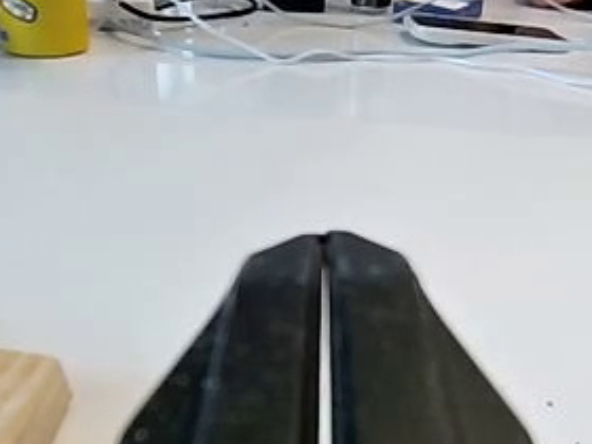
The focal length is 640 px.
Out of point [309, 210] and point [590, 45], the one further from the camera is point [590, 45].
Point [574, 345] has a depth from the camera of 23.2 centimeters.
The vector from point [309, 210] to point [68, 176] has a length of 12.8 centimeters.
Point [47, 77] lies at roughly 48.2 centimeters from the camera.
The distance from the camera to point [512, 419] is 6.3 centimeters.
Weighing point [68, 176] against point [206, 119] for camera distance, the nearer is point [68, 176].
